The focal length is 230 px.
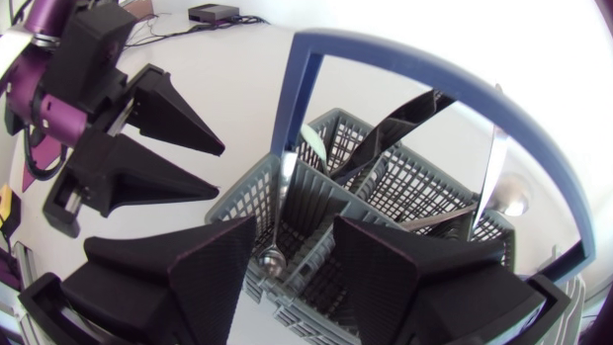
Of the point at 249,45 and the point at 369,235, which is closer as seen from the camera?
the point at 369,235

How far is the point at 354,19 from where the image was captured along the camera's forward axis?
1.693ft

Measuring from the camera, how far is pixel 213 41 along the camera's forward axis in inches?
21.73

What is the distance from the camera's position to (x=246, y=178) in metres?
0.143

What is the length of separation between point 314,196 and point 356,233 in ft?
0.254

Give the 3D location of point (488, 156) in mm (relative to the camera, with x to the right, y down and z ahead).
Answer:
(421, -30, 392)

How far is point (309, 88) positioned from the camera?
0.373 ft

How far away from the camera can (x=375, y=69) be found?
1.750ft

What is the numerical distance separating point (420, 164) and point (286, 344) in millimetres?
206

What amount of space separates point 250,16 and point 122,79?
78.5cm

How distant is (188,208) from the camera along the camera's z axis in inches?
9.48

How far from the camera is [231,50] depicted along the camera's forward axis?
1.671 ft

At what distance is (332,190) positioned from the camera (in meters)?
0.151

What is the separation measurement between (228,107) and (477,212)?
38.0 cm

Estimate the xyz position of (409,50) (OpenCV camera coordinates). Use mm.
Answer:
(37, -42, 64)

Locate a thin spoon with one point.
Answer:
[272,259]

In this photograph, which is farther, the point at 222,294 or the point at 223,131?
the point at 223,131

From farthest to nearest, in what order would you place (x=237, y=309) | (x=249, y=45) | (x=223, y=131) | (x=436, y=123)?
(x=249, y=45) > (x=436, y=123) > (x=223, y=131) > (x=237, y=309)
